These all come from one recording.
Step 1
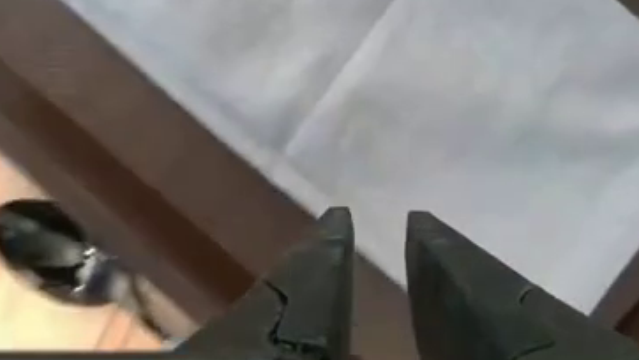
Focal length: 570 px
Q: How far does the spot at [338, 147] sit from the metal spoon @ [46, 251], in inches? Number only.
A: 4.4
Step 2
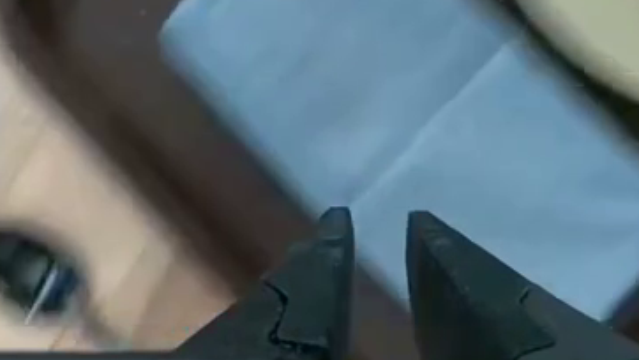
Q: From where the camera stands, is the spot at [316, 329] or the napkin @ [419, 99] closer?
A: spot at [316, 329]
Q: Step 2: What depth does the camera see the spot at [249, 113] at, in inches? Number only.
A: 10.3
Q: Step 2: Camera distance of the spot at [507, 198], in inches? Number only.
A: 10.5
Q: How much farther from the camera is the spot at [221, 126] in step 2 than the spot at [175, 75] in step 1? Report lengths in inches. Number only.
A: 2.0
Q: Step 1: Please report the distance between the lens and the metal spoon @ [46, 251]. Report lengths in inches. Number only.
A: 8.2
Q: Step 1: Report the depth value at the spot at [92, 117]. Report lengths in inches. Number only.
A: 8.5
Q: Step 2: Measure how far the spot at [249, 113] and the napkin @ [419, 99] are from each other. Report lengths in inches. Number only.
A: 3.1
